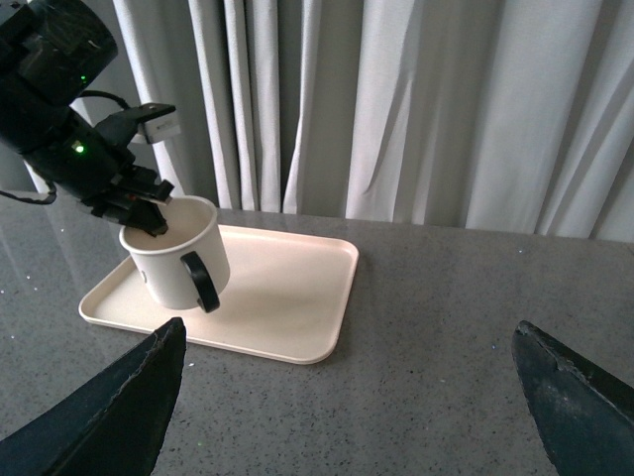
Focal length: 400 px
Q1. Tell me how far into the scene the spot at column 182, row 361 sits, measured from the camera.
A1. About 9.8 cm

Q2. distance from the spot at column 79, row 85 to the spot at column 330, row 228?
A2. About 41.1 cm

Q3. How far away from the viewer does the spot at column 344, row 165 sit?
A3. About 62.6 cm

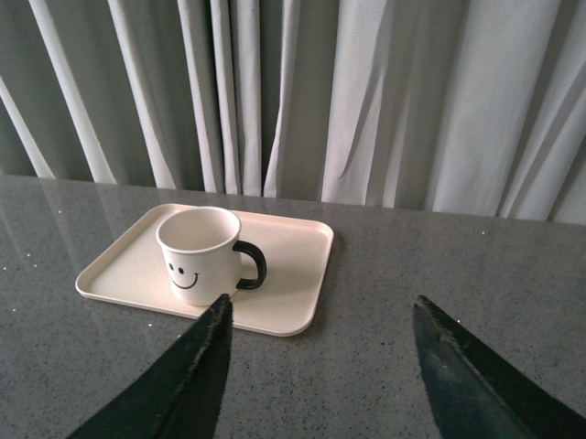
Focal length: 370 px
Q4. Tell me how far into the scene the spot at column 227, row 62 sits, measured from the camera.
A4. About 54.3 cm

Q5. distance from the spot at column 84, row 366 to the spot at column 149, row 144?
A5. About 41.4 cm

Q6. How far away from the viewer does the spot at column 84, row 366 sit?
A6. About 36.8 cm

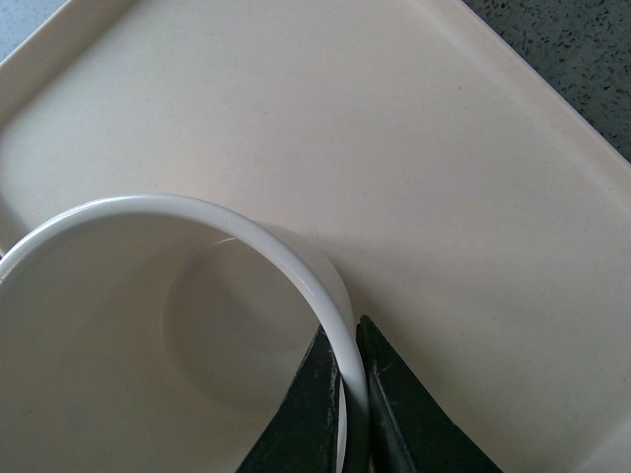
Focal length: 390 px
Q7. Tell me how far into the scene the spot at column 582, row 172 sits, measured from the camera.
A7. About 17.3 cm

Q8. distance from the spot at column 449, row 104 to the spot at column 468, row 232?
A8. About 5.9 cm

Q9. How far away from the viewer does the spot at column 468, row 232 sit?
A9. About 17.3 cm

